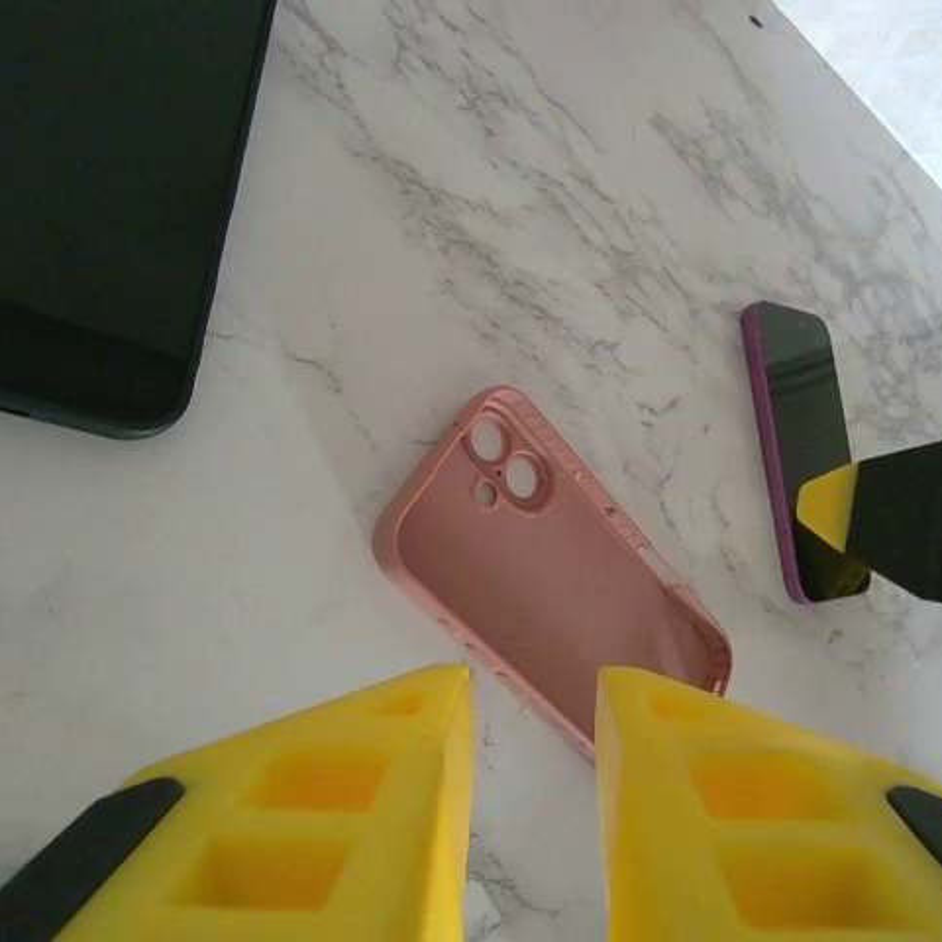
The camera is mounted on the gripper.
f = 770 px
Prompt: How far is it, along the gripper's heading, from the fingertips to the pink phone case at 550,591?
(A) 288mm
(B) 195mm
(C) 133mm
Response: C

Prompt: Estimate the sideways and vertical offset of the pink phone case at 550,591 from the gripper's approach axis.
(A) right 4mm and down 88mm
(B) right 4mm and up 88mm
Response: A

